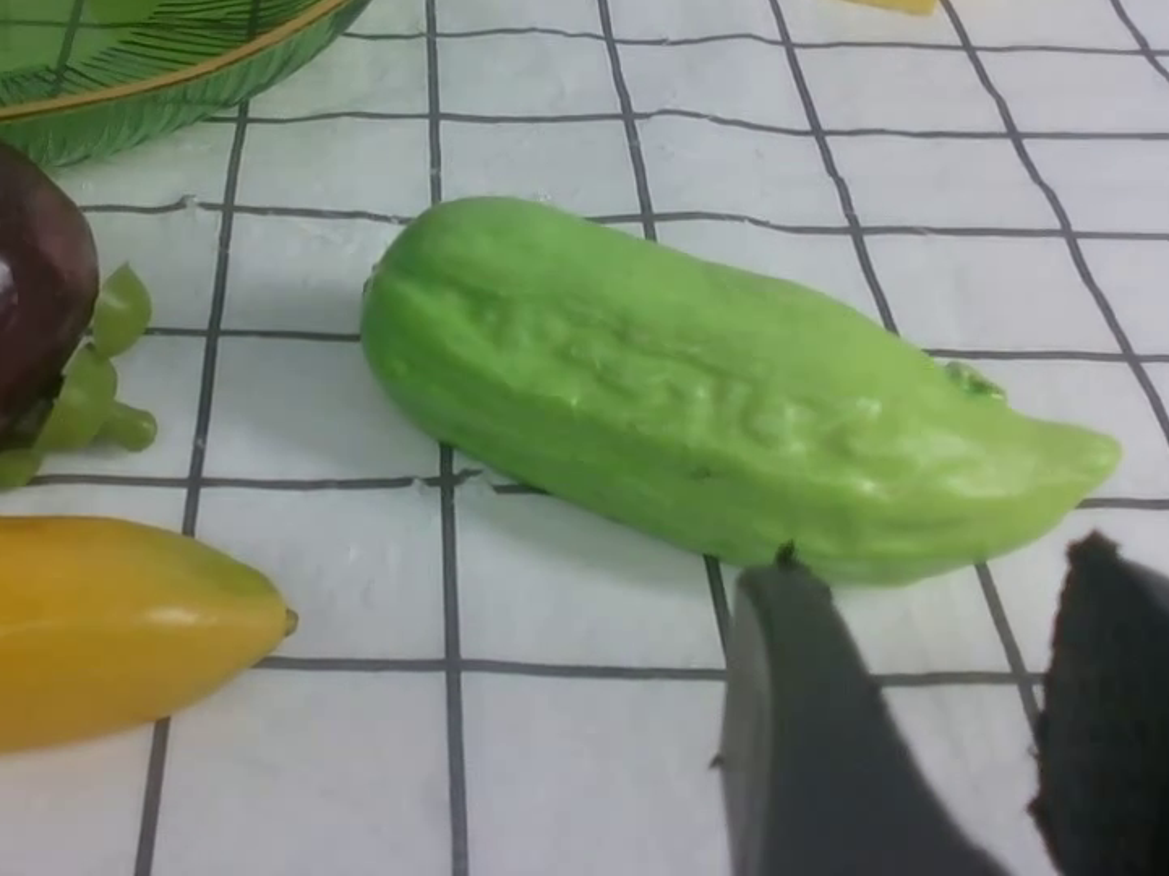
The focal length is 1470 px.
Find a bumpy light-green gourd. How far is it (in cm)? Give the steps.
Pixel: (650, 378)
Edge pixels: (377, 268), (1036, 536)
Size in pixels = sqrt((1036 - 377)^2 + (536 - 268)^2) = 711 px
Real size ≈ 12.0 cm
Distance = focal length * real size / size in pixels = 1470 * 12.0 / 711 = 24.8 cm
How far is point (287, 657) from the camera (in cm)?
25.2
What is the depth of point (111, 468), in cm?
28.2
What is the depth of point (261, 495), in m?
0.278
